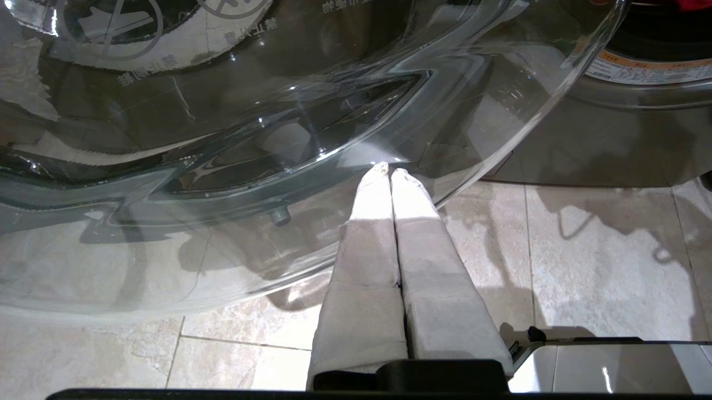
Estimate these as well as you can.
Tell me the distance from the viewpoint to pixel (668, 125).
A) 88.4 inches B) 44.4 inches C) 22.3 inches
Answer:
C
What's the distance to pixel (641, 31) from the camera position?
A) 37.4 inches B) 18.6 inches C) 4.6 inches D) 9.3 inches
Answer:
B
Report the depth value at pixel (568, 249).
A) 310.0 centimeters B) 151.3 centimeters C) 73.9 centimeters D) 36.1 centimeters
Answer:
C
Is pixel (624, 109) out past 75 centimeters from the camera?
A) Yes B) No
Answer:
B
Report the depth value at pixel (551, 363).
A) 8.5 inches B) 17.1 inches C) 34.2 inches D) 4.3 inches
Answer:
B
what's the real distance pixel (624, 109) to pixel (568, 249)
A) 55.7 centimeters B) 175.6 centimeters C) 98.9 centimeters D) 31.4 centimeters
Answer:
D
